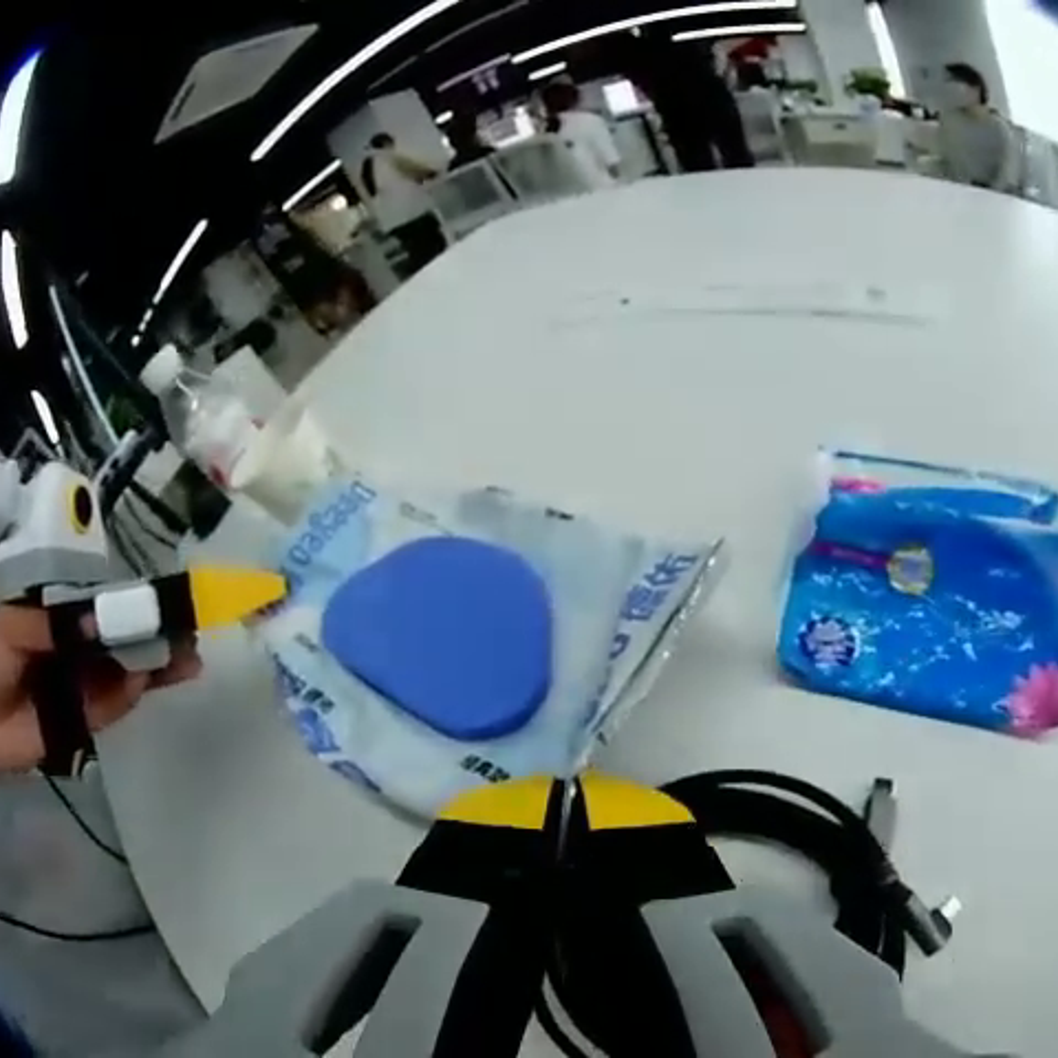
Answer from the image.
- Would pulling the bright blue tissue pack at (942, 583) to the left bring it closer to the centre of the photo?
- Yes
- Measuring each object's horizontal distance from the right edge of the image, which is closer, the bright blue tissue pack or the blue lid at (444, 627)?
- The bright blue tissue pack
